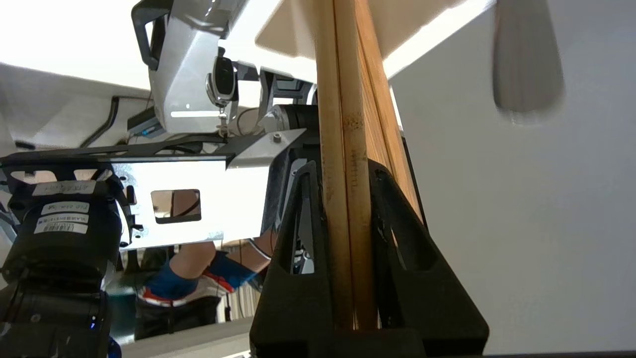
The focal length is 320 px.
[request] Could you work out the distance between the surface at (x=143, y=114) and the surface at (x=32, y=311)?
1. 87.8 centimeters
2. 137.5 centimeters
3. 56.0 centimeters
[reply] 1
[request] 12 centimeters — is the surface at (x=104, y=265) closer than that to the camera?
1. Yes
2. No
[reply] 2
[request] What's the distance from my viewpoint to the surface at (x=32, y=311)?
1. 16.6 centimeters
2. 39.5 centimeters
3. 10.8 centimeters
4. 25.7 centimeters
[reply] 4
[request] How far off is the surface at (x=143, y=114) from whoever took this picture?
1. 218.8 centimeters
2. 474.1 centimeters
3. 101.0 centimeters
[reply] 3
